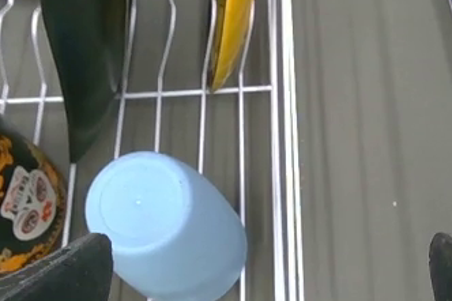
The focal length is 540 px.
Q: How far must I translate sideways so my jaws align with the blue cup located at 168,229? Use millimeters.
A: Probably 49 mm to the left.
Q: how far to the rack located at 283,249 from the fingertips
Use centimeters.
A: About 22.1 cm.
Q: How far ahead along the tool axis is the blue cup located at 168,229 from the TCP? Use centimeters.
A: 5.9 cm or so.
